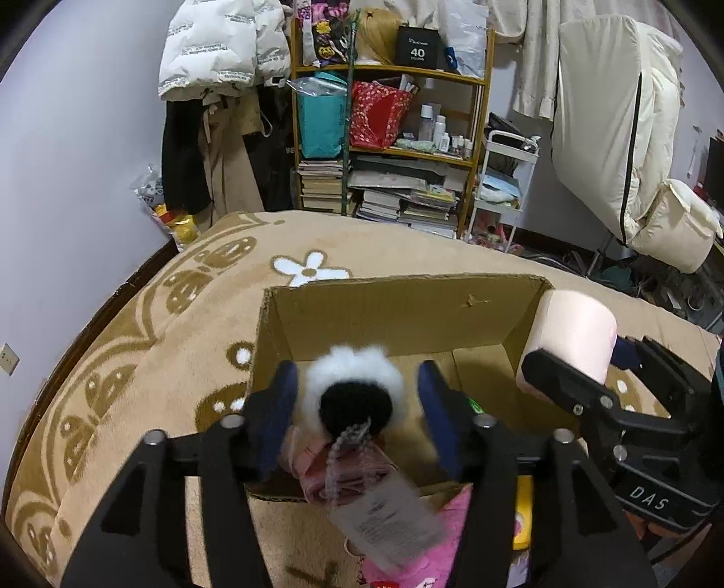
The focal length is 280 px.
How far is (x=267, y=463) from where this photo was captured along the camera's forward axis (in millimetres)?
68

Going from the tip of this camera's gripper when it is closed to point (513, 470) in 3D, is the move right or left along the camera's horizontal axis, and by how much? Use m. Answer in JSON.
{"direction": "right", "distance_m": 0.039}

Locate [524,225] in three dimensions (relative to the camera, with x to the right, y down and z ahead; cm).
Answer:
(85.3, -36.0, 121.6)

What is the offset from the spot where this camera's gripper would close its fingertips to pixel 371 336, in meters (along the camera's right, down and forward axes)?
(0.012, 0.002, 0.118)

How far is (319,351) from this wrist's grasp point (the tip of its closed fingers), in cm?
13.6

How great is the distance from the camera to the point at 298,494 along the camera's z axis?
0.104 m

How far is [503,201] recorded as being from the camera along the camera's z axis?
896 mm

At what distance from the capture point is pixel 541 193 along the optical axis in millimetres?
1074

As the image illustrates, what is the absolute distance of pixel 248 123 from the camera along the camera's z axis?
2.780 feet

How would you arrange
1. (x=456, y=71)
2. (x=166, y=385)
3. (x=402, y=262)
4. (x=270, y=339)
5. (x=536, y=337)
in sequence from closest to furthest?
(x=536, y=337), (x=270, y=339), (x=166, y=385), (x=402, y=262), (x=456, y=71)

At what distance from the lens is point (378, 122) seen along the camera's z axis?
84.2 centimetres

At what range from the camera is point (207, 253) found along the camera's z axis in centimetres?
43.7

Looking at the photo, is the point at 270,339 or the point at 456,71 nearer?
the point at 270,339

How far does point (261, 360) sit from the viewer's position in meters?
0.163

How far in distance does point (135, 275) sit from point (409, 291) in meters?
1.206

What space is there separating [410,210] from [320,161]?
40.6cm

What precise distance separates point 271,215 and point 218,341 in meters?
0.331

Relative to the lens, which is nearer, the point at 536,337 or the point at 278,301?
the point at 536,337

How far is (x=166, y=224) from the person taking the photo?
0.894 m

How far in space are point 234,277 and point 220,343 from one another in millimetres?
112

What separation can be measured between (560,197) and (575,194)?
427 mm

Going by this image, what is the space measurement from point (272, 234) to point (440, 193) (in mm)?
779

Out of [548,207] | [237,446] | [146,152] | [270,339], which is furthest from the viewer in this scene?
[548,207]

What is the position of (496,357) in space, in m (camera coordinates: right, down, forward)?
(0.155, 0.069, 0.280)

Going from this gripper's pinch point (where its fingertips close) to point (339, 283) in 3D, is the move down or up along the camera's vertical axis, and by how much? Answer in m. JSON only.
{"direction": "up", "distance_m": 0.043}

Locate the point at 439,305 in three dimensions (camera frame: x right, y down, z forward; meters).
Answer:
(0.068, 0.009, 0.228)
